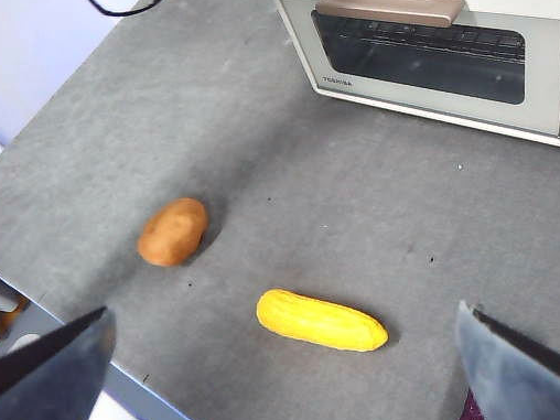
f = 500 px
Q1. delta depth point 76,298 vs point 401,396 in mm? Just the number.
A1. 213

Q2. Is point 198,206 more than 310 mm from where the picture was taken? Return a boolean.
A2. True

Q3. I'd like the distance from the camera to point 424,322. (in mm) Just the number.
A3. 467

